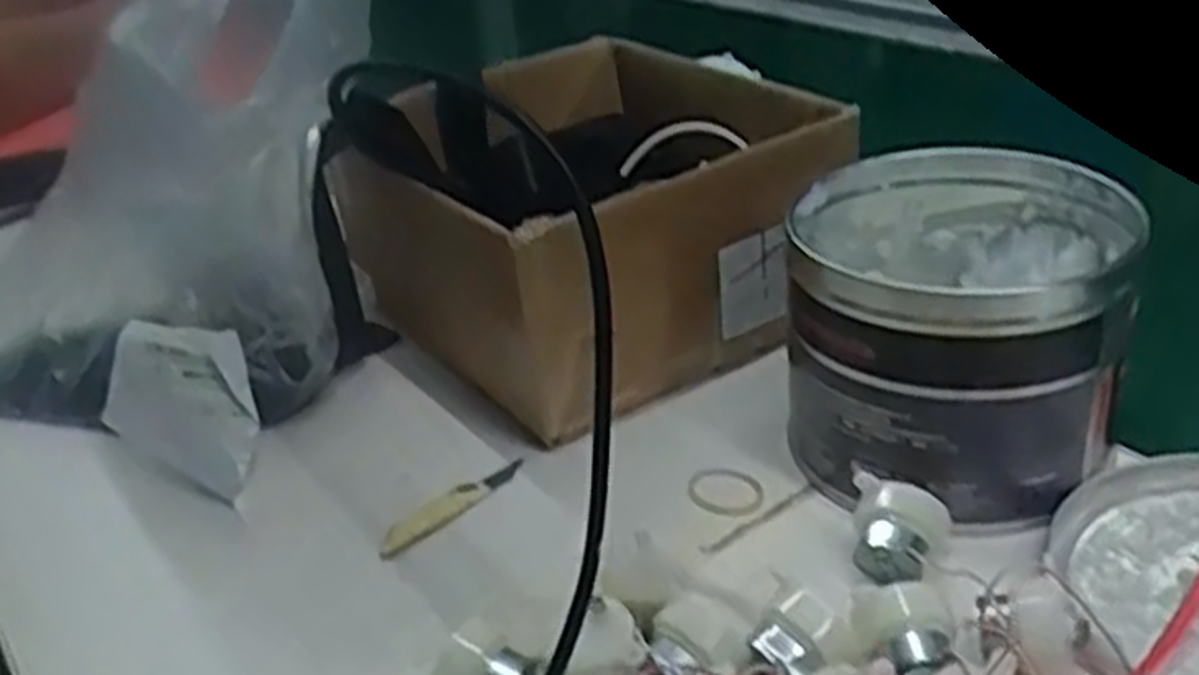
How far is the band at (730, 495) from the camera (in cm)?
45.9
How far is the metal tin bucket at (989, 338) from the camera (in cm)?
44.8
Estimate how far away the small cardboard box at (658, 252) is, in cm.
57.6
